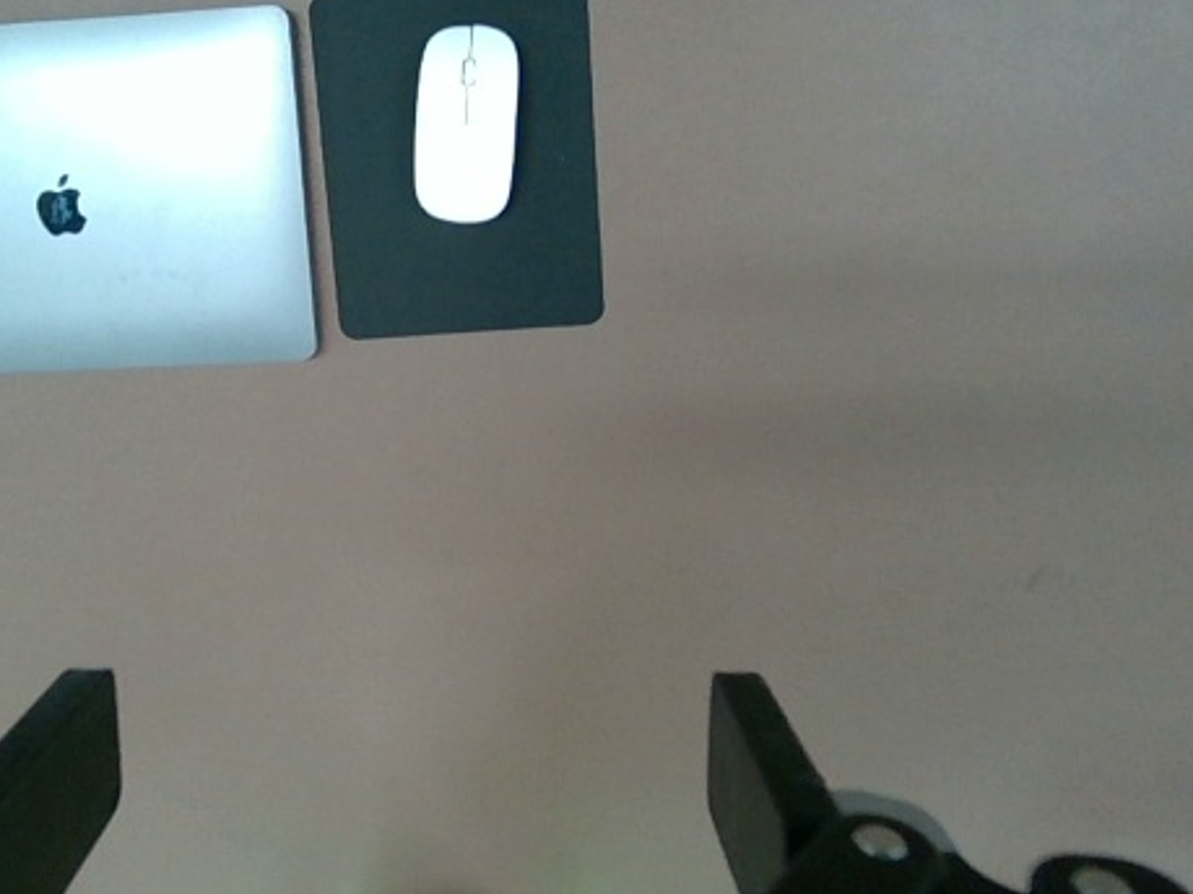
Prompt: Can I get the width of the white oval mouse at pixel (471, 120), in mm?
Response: 58 millimeters wide.

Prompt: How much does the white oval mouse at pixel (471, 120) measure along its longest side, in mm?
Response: Roughly 114 millimeters at its longest.

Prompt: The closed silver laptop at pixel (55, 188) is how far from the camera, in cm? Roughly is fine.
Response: Looks like 61 centimeters.

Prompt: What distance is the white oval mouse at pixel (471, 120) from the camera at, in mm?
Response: 585 millimeters, roughly.

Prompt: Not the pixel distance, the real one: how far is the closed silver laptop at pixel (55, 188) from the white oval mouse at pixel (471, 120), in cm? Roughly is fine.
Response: Looks like 26 centimeters.

